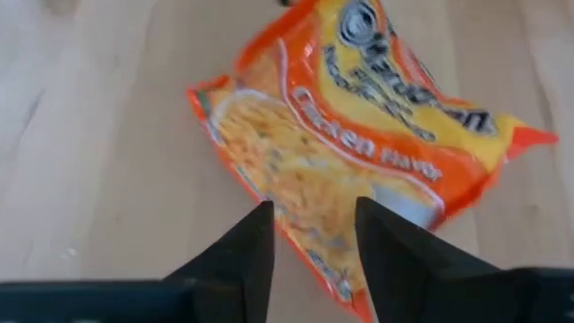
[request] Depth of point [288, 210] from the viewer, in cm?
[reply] Estimated at 12.7 centimetres.
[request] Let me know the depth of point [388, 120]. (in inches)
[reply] 5.0 inches or so.
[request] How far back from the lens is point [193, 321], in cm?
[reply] Roughly 3.8 centimetres from the viewpoint.
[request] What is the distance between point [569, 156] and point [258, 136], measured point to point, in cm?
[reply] Just about 16.2 centimetres.
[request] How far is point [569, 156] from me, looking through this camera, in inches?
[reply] Looks like 6.4 inches.
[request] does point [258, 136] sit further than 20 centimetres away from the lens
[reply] Nope.
